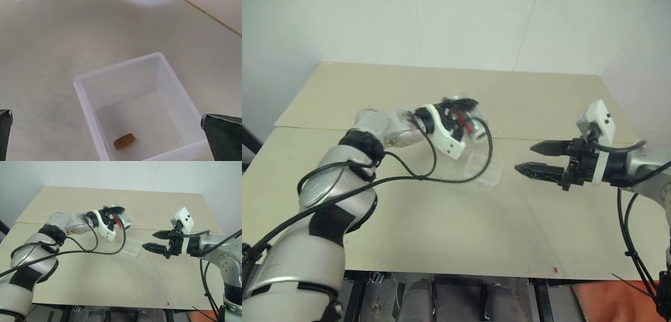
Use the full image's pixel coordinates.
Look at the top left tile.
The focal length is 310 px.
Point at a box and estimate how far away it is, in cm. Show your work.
Location: (142, 117)
Edge pixels: (91, 134), (190, 99)
Apparent size = √((190 - 91)² + (134 - 99)²) = 105 px
Physical size ≈ 8.1 cm
Depth = focal length · physical size / apparent size = 310 · 8.1 / 105 = 23.9 cm
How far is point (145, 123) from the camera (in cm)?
25.7
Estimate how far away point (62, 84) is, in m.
0.29
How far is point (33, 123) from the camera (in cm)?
27.1
